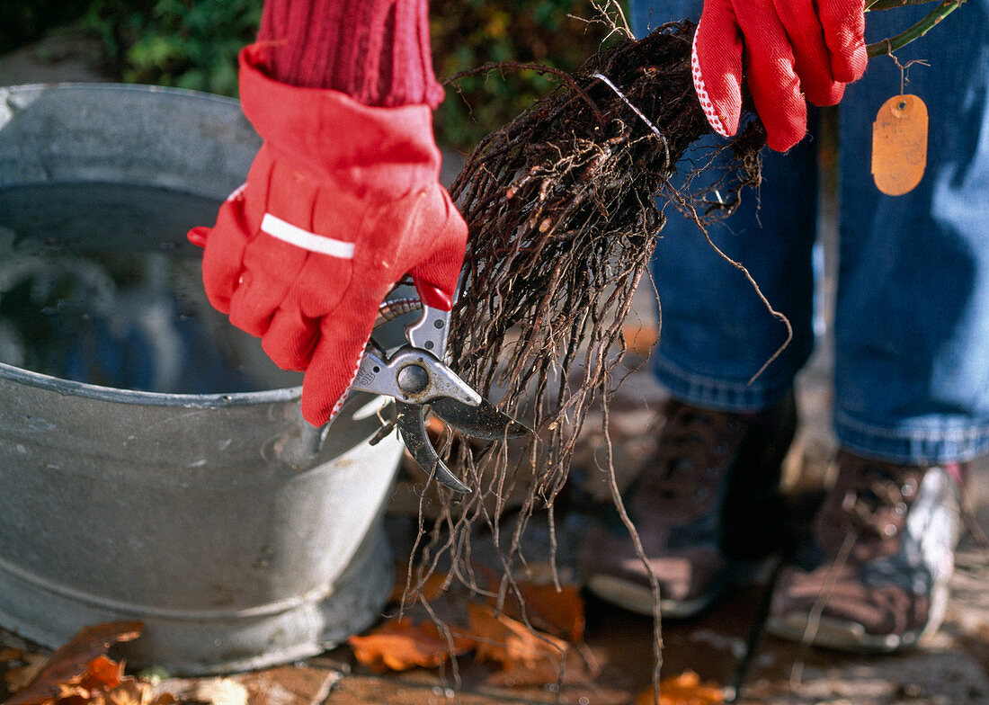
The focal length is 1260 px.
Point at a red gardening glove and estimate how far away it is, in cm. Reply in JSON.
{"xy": [328, 228], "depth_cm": 64.7}
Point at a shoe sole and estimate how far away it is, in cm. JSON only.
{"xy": [857, 632], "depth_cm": 96.8}
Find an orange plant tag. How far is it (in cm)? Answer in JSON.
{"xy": [899, 145], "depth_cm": 82.1}
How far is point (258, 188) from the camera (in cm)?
66.1
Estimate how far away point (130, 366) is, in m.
0.839
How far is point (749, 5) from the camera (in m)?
0.707
